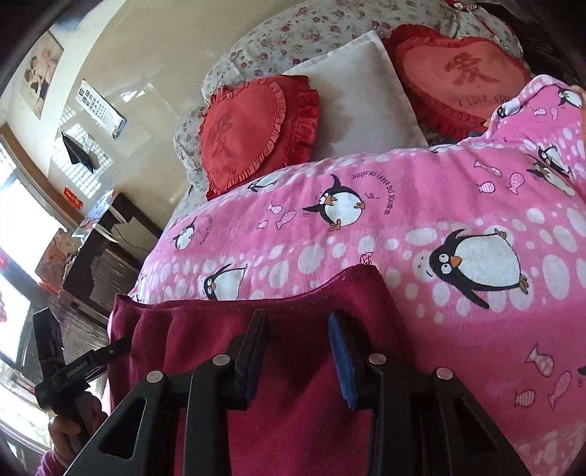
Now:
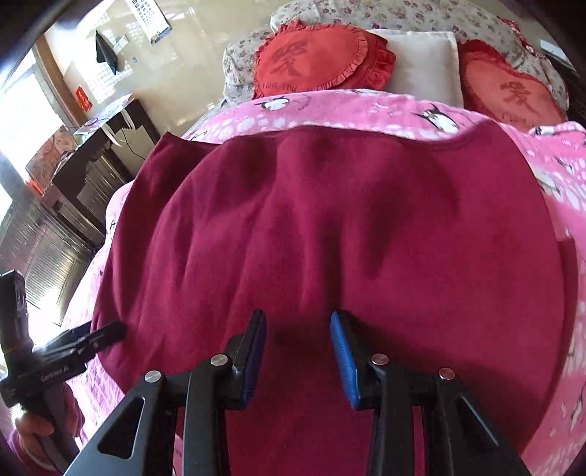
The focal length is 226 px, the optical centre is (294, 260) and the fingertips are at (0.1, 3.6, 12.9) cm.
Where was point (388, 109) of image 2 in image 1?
[278, 214]
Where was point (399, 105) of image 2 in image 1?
[294, 197]
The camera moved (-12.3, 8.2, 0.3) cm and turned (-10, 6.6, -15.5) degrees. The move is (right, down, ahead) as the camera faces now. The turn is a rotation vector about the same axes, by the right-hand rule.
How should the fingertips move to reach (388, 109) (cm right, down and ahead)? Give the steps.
In image 1: (278, 214)
Lens distortion: too large to triangulate
Depth ≈ 19.2 cm
Right of the camera ≈ 10.2 cm
Down from the camera ≈ -16.5 cm
Offset = (right, down, depth) - fingertips = (10.2, -16.5, 19.2) - (0.1, 3.6, 12.9) = (10.1, -20.1, 6.3) cm
Between the fingers? no
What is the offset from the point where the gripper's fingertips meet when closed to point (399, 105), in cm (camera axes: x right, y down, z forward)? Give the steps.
In image 1: (294, 197)
Lens distortion: too large to triangulate
Depth ≈ 19.3 cm
Right of the camera ≈ 12.0 cm
Down from the camera ≈ -17.7 cm
Offset = (right, down, depth) - fingertips = (12.0, -17.7, 19.3) - (0.1, 3.6, 12.9) = (11.9, -21.3, 6.4) cm
Between the fingers? no
